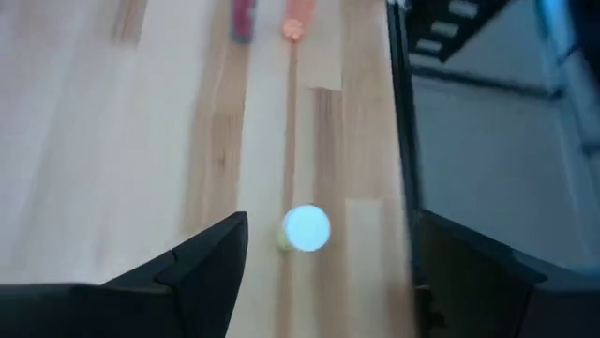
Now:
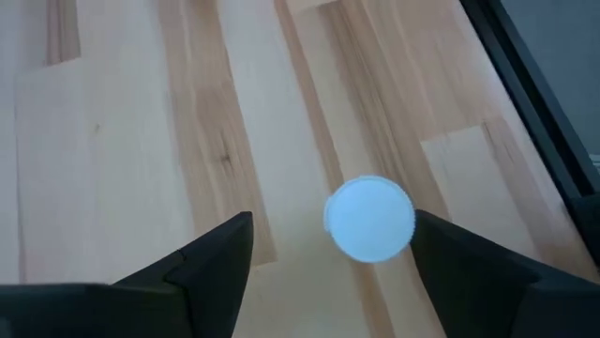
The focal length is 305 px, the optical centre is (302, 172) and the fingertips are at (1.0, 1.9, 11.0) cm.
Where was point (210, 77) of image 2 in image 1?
[228, 104]
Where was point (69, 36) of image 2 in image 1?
[133, 28]
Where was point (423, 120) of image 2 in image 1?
[351, 185]
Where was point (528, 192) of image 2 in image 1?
[392, 248]
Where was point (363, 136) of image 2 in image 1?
[314, 181]
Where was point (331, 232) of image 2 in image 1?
[287, 230]
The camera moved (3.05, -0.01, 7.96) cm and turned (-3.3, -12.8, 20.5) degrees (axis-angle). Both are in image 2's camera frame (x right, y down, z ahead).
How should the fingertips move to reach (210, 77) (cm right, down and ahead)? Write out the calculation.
Match in image 1: (228, 104)
Lens distortion: small
Without the rotation = (228, 104) rotated by (3.3, 12.8, -20.5) degrees = (274, 106)
Disparity in x = 274 − 210 = 64 px
Pixels from centre = 274 − 302 = -28 px
Depth = (focal length × move right − pixels from centre × move ahead) / disparity = (305 × 3.05 − (-28) × 7.96) / 64 = (930.25 − (-222.88)) / 64 = 1153.13 / 64 = 18.0 cm
Right of the camera = (x − centre x) × depth / focal length = (210 − 302) × 18.0 / 305 = -5.4 cm
Down from the camera = (y − centre y) × depth / focal length = (77 − 172) × 18.0 / 305 = -5.6 cm
From the fingertips = (right, down, depth) − fingertips = (-5.4, -5.6, 18.0) − (1.0, 1.9, 11.0) = (-6.4, -7.5, 7.0) cm
Would closing now pinch that exact spot? no
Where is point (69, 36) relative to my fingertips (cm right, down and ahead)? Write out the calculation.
Match in image 1: (133, 28)
Lens distortion: small
Without the rotation = (133, 28) rotated by (3.3, 12.8, -20.5) degrees = (172, 75)
Disparity in x = 172 − 69 = 103 px
Pixels from centre = 172 − 302 = -130 px
Depth = (focal length × move right − pixels from centre × move ahead) / disparity = (305 × 3.05 − (-130) × 7.96) / 103 = (930.25 − (-1034.8)) / 103 = 1965.05 / 103 = 19.1 cm
Right of the camera ≈ -14.8 cm
Down from the camera ≈ -8.6 cm
From the fingertips = (right, down, depth) − fingertips = (-14.8, -8.6, 19.1) − (1.0, 1.9, 11.0) = (-15.8, -10.5, 8.1) cm
Would closing now pinch that exact spot? no
